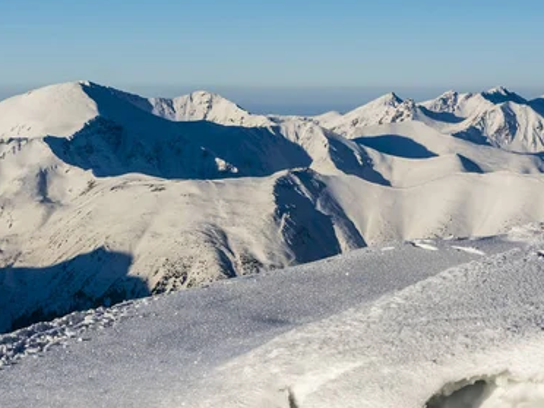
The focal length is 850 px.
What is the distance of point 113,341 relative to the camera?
34.8 m

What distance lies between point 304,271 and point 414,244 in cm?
830

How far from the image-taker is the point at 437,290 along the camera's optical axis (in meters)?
32.7

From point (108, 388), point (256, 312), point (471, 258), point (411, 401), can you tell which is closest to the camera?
point (411, 401)

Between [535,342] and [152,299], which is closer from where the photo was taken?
[535,342]

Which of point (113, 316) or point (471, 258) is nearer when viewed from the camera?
point (113, 316)

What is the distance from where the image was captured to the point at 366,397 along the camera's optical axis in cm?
2424

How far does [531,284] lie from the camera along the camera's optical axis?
3178cm

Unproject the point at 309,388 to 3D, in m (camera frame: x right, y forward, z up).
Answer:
(1.16, 26.14, -5.74)

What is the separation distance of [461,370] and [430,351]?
1472 millimetres

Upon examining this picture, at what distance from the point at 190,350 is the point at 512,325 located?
12.6 metres

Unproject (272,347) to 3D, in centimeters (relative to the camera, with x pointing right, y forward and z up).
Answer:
(3, 3019, -514)

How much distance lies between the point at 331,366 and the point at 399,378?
278 cm

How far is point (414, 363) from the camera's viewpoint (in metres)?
25.3

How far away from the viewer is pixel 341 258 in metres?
46.1

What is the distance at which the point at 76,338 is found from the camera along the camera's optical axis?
35.4 metres

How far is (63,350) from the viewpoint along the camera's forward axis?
112 ft

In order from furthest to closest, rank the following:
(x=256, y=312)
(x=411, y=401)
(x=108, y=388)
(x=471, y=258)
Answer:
(x=471, y=258) > (x=256, y=312) > (x=108, y=388) > (x=411, y=401)

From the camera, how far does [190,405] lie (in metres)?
26.7

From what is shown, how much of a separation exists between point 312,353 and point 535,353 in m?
7.32

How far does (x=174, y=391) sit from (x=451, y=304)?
10.4m

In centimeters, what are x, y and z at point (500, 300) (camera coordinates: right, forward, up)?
(827, 3023, -349)
